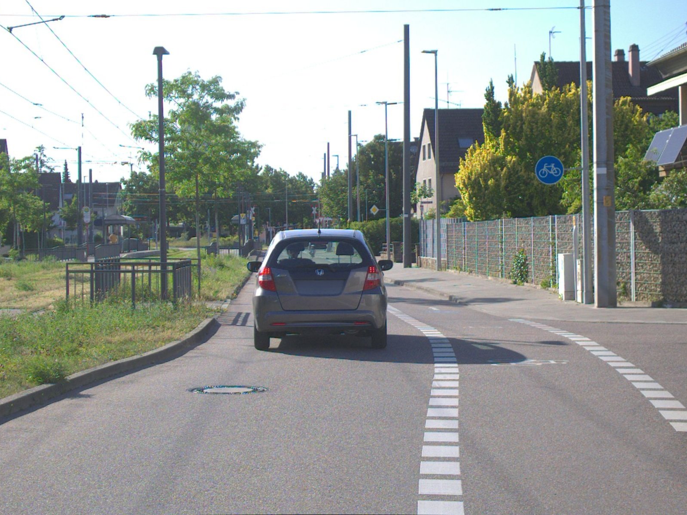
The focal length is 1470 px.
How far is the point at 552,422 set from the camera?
11.8 metres

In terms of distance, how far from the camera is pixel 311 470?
946 centimetres

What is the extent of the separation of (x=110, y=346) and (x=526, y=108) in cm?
3874

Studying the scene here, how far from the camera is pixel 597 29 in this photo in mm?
30836

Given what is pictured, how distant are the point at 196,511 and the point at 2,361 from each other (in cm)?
823

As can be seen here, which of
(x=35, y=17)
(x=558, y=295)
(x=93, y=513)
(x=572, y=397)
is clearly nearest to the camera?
(x=93, y=513)

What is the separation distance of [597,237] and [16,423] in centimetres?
2335

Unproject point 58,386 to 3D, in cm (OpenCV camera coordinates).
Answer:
(-257, 116, 1323)

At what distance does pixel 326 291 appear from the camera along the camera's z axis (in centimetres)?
1709

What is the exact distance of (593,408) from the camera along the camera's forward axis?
12589 millimetres

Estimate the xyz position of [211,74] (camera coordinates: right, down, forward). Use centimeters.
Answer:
(-378, -521, 4196)

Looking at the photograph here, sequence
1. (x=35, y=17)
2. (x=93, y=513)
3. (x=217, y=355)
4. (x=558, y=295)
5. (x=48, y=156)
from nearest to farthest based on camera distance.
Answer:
1. (x=93, y=513)
2. (x=217, y=355)
3. (x=35, y=17)
4. (x=558, y=295)
5. (x=48, y=156)

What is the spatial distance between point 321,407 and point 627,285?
17513mm

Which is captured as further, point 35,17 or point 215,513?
point 35,17

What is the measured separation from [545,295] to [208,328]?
14.9 m

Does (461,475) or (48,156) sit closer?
(461,475)

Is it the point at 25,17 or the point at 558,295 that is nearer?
the point at 25,17

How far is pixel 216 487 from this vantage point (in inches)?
344

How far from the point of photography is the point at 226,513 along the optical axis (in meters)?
8.02

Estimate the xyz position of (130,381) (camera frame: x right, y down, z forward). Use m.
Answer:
(-2.13, 1.23, 14.63)

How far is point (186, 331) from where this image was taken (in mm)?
20482

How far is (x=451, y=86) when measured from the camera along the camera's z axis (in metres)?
58.1

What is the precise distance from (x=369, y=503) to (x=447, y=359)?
350 inches
